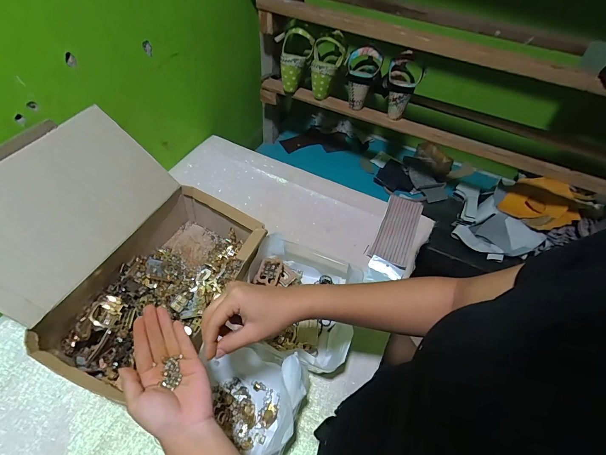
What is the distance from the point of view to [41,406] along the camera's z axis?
466 mm

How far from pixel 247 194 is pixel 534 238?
0.756 meters

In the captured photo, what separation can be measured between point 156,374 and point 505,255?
0.858m

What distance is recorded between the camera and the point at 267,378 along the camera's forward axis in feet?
1.649

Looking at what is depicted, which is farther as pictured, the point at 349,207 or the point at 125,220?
the point at 349,207

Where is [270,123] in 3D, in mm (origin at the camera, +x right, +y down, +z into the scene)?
(-111, -352, 1080)

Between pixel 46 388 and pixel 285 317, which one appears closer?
pixel 285 317

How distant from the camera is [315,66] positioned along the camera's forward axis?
2.573 feet

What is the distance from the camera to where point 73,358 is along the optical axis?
0.497 metres

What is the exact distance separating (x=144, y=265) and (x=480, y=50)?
78.4 centimetres

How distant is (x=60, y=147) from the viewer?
0.505 meters

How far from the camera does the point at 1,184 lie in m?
0.453

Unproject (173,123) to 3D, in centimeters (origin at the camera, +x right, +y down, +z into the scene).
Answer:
(-29.8, -24.1, 73.7)

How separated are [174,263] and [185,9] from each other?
52.3 cm

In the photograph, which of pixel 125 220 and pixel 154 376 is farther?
pixel 125 220

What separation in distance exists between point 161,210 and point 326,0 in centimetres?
69.5

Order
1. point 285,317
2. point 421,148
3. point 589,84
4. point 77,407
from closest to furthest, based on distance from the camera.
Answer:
point 285,317
point 77,407
point 589,84
point 421,148

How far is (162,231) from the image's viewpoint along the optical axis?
655mm

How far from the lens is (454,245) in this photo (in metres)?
0.868

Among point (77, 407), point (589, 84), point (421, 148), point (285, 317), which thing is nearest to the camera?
point (285, 317)

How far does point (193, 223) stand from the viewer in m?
0.687

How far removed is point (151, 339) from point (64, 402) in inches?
9.47

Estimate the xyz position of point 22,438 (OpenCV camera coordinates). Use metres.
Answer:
(-0.389, 0.292, 0.443)
